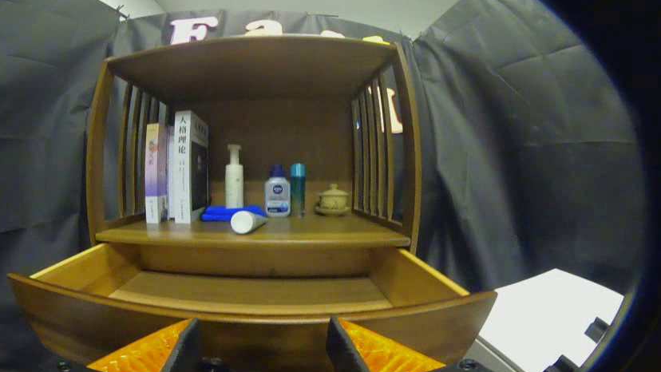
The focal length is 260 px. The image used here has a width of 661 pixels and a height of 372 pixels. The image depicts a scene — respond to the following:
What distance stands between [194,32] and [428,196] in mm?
1717

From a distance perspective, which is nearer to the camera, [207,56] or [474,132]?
[207,56]

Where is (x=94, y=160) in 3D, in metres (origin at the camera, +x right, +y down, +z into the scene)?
(-0.385, -0.068, 0.306)

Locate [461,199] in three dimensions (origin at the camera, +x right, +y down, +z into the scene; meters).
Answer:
(0.552, 0.041, 0.993)

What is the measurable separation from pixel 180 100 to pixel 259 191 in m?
0.376

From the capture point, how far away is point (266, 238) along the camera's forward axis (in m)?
0.367

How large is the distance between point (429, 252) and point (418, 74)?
3.877 ft

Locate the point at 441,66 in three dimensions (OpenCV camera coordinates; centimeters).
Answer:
(70.6, -82.6, 131.2)

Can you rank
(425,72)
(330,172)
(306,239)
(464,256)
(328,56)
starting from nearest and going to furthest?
(306,239) < (328,56) < (330,172) < (464,256) < (425,72)

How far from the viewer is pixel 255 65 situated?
0.472m

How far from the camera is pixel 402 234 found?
1.363 ft

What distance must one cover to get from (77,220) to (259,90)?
81.6cm

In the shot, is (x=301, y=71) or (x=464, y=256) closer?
(x=301, y=71)

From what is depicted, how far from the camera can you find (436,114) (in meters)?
1.256

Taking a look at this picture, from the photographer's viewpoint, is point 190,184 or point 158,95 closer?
point 190,184

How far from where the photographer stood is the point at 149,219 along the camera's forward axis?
0.432 m

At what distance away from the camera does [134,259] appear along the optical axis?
0.387m

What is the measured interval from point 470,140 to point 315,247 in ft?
3.356

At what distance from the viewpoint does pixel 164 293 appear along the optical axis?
340 millimetres

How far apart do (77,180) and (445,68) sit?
6.167ft

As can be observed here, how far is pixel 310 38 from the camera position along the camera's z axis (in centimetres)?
38.9

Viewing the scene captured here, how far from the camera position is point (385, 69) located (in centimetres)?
50.9

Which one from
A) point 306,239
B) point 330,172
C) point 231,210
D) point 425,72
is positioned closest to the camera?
point 306,239
